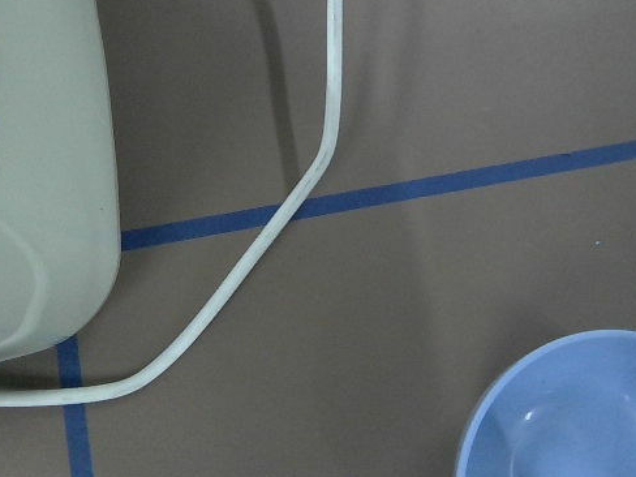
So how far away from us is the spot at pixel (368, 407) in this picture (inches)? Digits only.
11.7
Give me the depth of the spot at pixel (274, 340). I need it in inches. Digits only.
11.8
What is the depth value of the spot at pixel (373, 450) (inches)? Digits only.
11.5
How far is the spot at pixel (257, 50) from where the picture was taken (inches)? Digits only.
12.7
